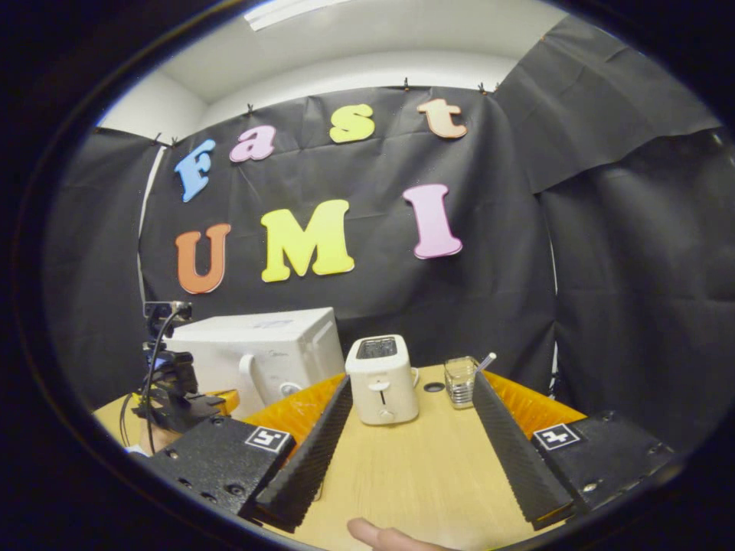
Determine whether the toaster near x=380, y=379 is located at a distance greater than 0.7m from the camera. True or false?
Answer:
False
Could you check if the microwave near x=254, y=348 is closer to the camera than 0.77m? True or false?
Answer:
True
Is point x=231, y=164 farther from the camera than point x=547, y=181, or is it the other way around? Reply in plain English.
Answer:
I'd go with point x=231, y=164.
Camera distance of point x=243, y=142? Report lengths in m. Reply in plain English.
Answer:
It's roughly 0.866m from the lens.
